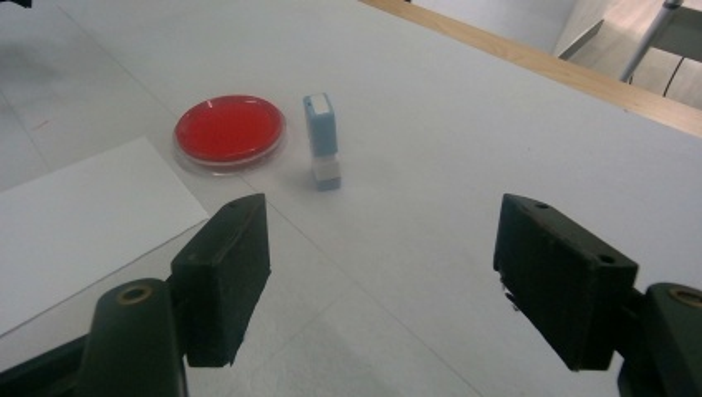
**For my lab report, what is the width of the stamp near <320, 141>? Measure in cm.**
1.5 centimeters.

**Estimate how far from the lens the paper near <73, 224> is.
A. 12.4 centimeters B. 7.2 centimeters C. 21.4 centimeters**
C.

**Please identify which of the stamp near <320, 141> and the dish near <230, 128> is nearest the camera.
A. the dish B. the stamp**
B.

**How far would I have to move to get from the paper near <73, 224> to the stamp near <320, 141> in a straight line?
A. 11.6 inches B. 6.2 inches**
B.

